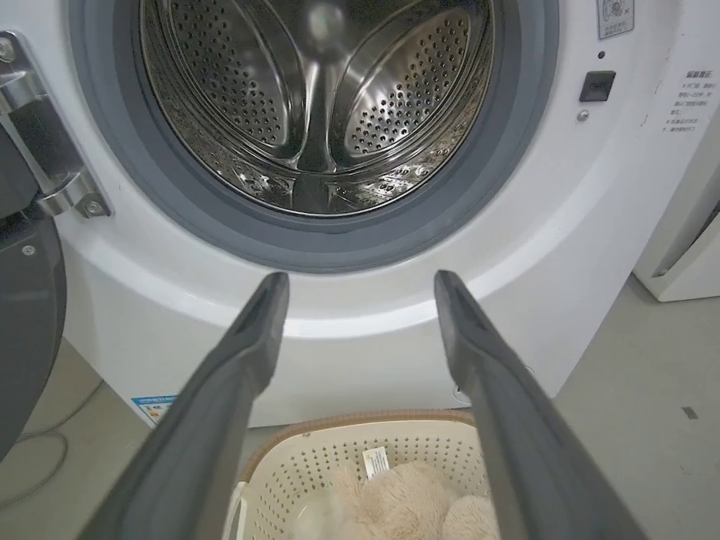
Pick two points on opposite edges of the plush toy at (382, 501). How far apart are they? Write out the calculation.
Physical span ≈ 12.3 cm
Edge pixels: (337, 501), (451, 501)
Span in the image = 451 − 337 = 114 px
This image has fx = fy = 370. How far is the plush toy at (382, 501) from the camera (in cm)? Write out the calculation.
Depth = focal length × physical span / span in the image = 370 × 12.3 / 114 = 39.9 cm
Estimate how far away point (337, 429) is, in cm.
42.9
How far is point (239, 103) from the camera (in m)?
0.61
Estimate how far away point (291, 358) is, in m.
0.44
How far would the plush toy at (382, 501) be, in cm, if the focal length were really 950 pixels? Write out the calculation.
Depth = focal length × physical span / span in the image = 950 × 12.3 / 114 = 102.5 cm
